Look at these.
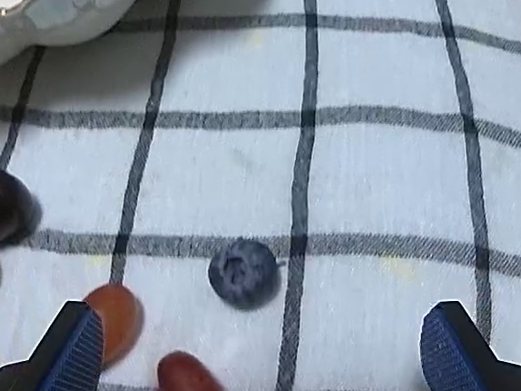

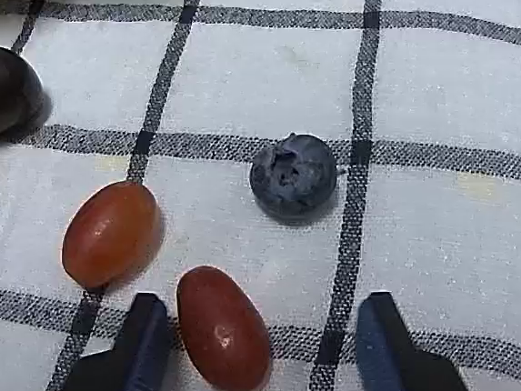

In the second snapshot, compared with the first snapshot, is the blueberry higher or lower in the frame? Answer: higher
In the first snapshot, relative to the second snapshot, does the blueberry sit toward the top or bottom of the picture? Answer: bottom
